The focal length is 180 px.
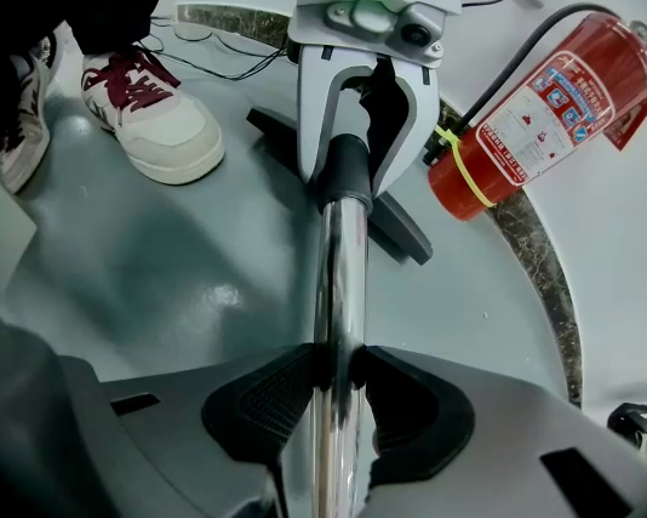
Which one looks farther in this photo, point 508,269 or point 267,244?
point 508,269

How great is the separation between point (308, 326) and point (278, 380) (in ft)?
0.309

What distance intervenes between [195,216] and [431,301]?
0.947 feet

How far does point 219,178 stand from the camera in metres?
0.179

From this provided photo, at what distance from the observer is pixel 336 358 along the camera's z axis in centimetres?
9.4

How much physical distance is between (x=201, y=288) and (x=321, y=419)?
0.139 m

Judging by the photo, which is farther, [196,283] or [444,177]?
[444,177]

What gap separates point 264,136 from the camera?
0.212 m

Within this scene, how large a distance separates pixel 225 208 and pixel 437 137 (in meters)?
0.383

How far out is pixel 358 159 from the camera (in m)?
0.124

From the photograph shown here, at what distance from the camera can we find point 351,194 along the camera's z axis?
0.111 metres

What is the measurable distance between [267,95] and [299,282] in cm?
31.6

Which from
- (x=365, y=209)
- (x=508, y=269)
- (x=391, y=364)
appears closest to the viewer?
(x=391, y=364)

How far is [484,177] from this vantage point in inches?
8.00

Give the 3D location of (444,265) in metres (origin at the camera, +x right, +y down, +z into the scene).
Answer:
(0.176, 0.010, 0.235)

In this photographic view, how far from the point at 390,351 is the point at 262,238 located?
14.7 centimetres

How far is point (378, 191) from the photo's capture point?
13.7cm

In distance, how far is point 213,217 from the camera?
16.7 cm

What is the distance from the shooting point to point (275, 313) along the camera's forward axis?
0.523ft

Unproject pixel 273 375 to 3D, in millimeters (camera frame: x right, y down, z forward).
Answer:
(-21, 48, 67)

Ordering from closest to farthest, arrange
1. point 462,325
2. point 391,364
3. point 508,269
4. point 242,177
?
1. point 391,364
2. point 242,177
3. point 462,325
4. point 508,269

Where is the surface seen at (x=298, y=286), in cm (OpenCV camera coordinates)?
(-2.4, 2.6, 17.2)

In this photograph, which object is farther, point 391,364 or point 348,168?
point 348,168
